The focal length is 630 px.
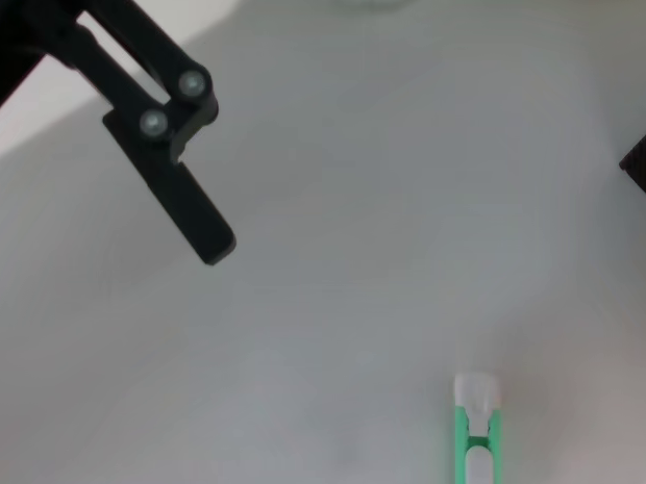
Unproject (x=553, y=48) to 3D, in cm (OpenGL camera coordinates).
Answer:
(9.2, 7.8, -25.4)

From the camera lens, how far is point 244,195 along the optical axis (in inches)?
10.03

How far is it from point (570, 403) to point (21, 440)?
20.3cm

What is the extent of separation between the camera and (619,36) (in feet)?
0.827

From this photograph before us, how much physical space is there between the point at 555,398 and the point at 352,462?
0.075 meters

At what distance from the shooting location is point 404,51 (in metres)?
0.261

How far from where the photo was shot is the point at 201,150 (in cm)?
26.1

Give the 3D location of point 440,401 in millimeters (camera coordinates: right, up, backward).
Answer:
(42, -58, -228)

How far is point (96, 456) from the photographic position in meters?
0.237

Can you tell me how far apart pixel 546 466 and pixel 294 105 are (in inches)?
6.56

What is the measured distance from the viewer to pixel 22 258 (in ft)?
0.851

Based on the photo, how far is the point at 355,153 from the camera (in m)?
0.253

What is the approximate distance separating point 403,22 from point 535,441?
0.172m

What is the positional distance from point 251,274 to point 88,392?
0.076m

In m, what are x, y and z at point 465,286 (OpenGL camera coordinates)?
(0.053, -0.017, -0.236)

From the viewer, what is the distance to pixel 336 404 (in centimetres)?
23.1

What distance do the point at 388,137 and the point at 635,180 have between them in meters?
0.094

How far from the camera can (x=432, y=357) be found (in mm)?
231
